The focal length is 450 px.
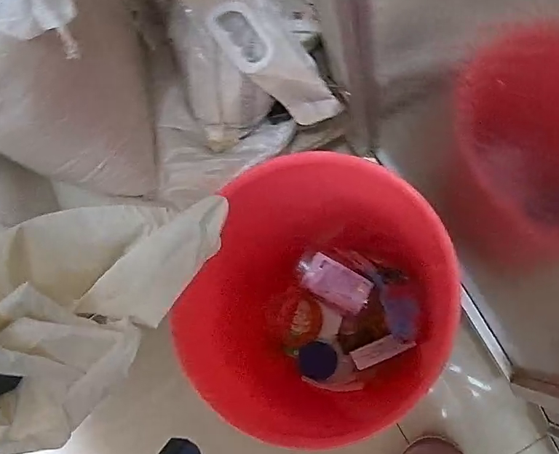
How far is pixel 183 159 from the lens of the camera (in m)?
0.477

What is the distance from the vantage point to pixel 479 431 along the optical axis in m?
0.458

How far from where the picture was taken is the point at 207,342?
14.38 inches

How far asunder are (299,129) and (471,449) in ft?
1.422

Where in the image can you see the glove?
(78, 292)

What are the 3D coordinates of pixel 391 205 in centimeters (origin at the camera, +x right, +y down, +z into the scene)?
(8.6, -1.8, 33.9)

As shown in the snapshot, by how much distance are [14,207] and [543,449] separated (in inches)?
26.31

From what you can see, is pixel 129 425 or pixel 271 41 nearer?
pixel 271 41

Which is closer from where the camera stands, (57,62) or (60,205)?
(57,62)

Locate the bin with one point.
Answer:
(268, 401)

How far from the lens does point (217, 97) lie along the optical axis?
430 mm

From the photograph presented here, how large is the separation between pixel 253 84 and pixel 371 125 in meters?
0.122

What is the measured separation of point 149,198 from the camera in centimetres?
48.0

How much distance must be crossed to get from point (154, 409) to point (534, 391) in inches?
19.82

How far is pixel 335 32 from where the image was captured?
0.302m

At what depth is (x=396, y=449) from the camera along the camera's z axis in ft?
1.611

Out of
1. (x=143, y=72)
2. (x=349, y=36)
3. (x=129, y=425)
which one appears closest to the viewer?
(x=349, y=36)

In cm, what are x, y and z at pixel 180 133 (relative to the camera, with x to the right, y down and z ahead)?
(-11.1, -10.5, 47.9)

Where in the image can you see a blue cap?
(320, 361)

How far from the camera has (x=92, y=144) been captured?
397 mm
